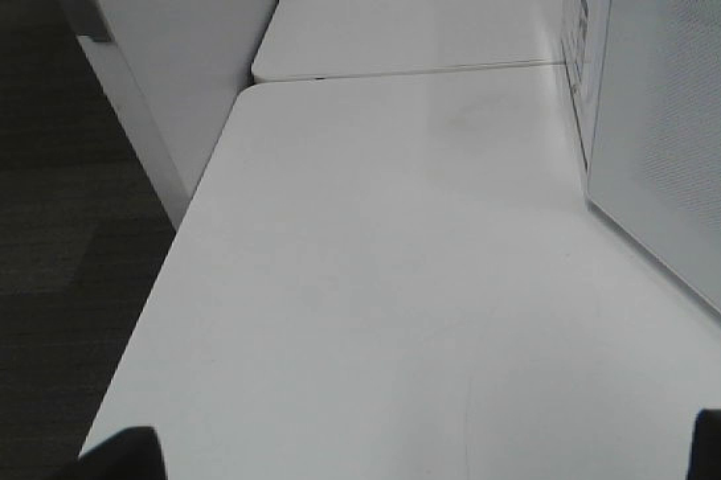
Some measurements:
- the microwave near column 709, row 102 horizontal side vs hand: right
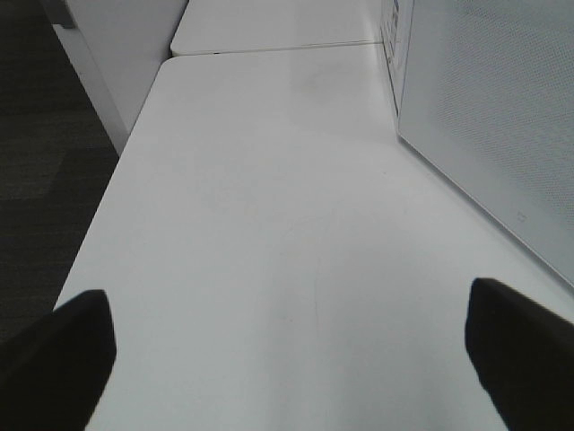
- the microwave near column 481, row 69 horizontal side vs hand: right
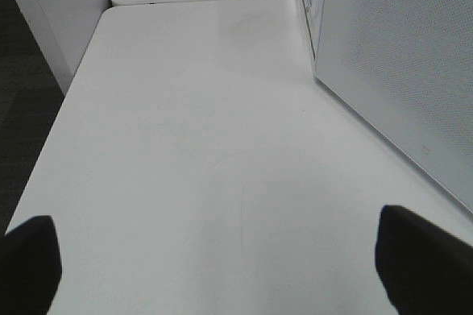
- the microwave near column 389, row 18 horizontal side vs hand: right
